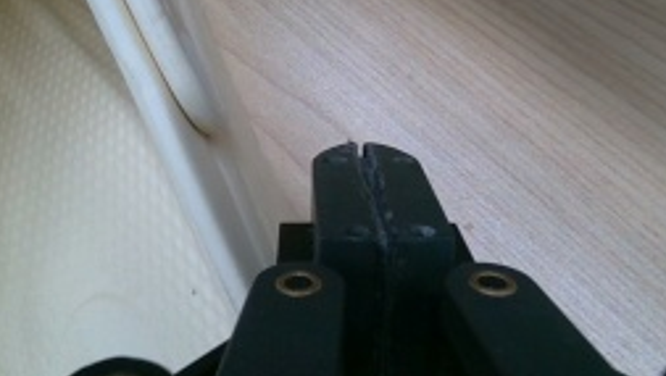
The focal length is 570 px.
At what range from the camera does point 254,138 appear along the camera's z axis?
15.3 cm

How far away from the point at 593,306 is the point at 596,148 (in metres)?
0.04

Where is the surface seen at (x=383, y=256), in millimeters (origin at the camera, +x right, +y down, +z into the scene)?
(7, 9, 79)

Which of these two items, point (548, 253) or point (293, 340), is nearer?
point (293, 340)

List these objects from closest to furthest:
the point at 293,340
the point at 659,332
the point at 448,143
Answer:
the point at 293,340 → the point at 659,332 → the point at 448,143

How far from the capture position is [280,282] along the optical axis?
0.07 meters

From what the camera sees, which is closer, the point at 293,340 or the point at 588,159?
the point at 293,340

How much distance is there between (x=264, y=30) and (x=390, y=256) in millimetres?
112

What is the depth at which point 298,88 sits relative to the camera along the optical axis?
0.533ft

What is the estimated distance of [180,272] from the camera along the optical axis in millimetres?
142

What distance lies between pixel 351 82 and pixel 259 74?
0.090ft

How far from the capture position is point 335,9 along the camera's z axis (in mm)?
169

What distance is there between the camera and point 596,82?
0.15m

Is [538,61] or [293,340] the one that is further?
[538,61]

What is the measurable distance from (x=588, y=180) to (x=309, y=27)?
0.287ft

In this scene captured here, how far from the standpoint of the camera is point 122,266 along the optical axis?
14.8 centimetres

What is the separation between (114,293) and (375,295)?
91 millimetres

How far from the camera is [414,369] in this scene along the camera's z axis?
8.1 cm

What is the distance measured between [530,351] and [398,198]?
0.03 m

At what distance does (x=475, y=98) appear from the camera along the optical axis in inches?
6.05

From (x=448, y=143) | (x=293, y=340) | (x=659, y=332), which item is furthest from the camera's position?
(x=448, y=143)

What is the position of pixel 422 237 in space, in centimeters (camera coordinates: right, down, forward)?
(1.2, 0.7, 7.9)

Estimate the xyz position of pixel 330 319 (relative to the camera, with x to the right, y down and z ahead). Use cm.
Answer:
(0.0, 1.5, 6.6)
